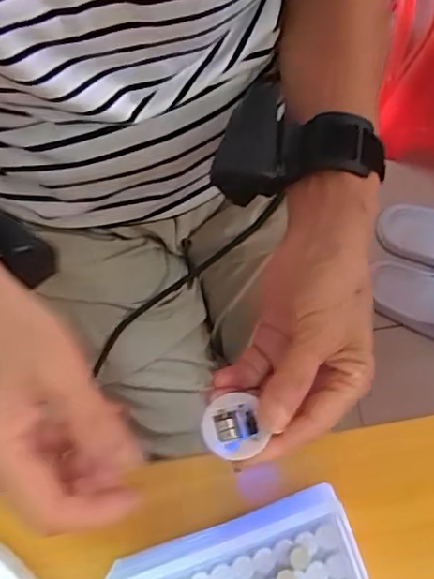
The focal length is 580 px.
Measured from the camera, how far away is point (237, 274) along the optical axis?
477mm

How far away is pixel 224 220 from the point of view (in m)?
0.460

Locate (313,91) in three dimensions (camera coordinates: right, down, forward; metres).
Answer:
(0.059, -0.120, 0.348)

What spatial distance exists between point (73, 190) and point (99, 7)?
153 millimetres

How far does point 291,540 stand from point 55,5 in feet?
0.935

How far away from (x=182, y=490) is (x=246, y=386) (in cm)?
8.3

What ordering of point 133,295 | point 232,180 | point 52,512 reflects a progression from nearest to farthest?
point 52,512
point 232,180
point 133,295

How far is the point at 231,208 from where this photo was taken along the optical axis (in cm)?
45.3

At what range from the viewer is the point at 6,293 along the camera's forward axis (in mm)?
265

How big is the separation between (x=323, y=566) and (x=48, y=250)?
23.3 centimetres

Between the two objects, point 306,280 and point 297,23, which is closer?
point 306,280

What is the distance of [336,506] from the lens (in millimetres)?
305

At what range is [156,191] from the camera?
406mm

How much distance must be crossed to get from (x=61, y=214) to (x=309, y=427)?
236mm

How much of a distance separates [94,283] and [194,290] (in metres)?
0.087

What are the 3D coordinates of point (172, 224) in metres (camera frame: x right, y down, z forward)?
(-0.034, -0.051, 0.450)

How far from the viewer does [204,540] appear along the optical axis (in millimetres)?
306

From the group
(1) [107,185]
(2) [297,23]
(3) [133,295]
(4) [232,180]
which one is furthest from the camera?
(3) [133,295]

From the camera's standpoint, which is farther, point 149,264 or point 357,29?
point 149,264

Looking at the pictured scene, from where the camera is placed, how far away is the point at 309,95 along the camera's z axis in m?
0.350

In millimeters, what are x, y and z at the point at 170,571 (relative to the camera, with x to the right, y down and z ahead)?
(-24, 147, 301)

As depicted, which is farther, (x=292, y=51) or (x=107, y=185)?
(x=107, y=185)

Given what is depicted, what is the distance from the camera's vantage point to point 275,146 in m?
0.323
